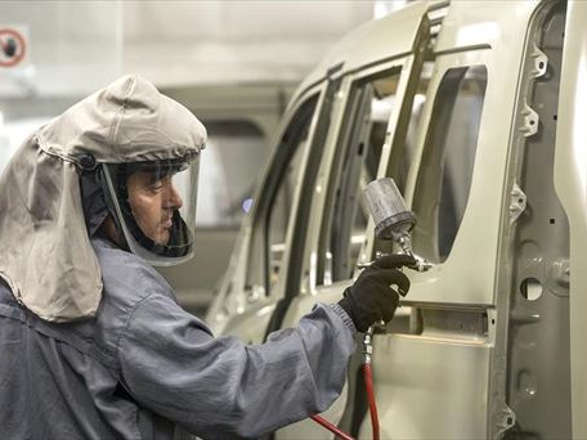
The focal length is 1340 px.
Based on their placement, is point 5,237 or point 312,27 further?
point 312,27

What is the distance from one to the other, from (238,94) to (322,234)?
7.00 m

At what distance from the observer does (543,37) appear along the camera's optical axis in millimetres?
3808

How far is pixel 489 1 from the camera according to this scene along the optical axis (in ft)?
13.2

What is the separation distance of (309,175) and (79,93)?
2.04 meters

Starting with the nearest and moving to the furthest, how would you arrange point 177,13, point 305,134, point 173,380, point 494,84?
point 173,380 < point 494,84 < point 305,134 < point 177,13

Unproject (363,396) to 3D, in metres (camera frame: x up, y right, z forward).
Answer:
(-0.58, 0.23, 4.38)

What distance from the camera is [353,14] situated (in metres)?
11.0

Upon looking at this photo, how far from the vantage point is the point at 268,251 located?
6.47 m

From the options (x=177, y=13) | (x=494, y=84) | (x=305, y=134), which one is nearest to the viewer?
(x=494, y=84)

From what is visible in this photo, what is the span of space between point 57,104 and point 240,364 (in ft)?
14.0

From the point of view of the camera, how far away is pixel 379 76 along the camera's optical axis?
15.8 feet

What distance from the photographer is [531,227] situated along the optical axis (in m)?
3.77

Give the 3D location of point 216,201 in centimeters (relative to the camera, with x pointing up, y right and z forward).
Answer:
(17, -71, 1249)

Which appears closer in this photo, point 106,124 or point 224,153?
point 106,124

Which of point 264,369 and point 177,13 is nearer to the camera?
point 264,369

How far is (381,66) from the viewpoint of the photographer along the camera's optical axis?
472 centimetres

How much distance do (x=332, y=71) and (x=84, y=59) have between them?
81.1 inches

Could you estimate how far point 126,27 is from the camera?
12767mm

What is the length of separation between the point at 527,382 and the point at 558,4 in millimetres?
1072

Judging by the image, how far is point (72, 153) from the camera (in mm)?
3390

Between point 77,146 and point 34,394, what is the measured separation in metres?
0.64

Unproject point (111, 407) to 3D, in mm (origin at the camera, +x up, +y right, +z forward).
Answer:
(-466, -453, 3333)
